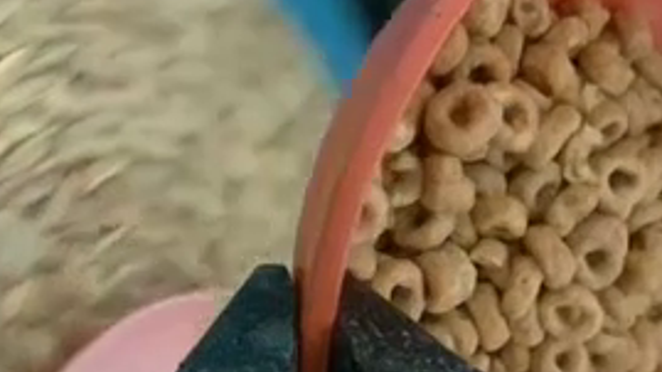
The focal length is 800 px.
> Farther one, point (419, 153) or point (230, 16)?
point (230, 16)
> Of the two, point (554, 77) and point (254, 70), which is closest to the camera?
point (554, 77)
> Give me the direct distance from point (230, 16) to point (205, 348). Use m. Just the number.
0.352
> I'm checking: point (478, 45) further than 0.2m from the camera? Yes or no?
no
> Is point (205, 348) less than 0.03m away from where the picture was taken? Yes or no?
no
> Report the depth value at point (377, 247). Use m. Just the number.
0.134
